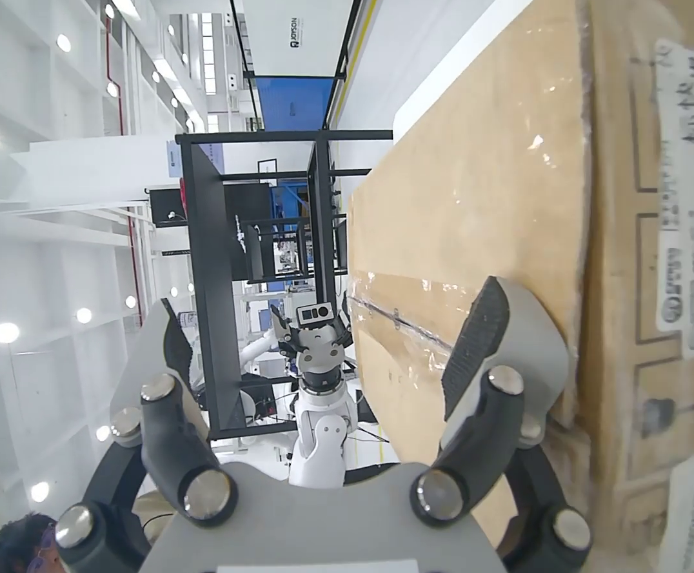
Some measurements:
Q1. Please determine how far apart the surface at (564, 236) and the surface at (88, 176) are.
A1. 415.1 cm

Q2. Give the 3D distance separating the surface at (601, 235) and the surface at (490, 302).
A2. 3.2 cm

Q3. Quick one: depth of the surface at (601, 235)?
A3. 7.0 cm

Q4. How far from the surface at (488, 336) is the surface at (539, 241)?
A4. 3.1 cm

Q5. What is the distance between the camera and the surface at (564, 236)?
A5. 7.8 cm

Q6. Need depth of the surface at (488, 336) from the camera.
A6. 8.3 cm

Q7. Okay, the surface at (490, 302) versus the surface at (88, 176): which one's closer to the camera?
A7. the surface at (490, 302)

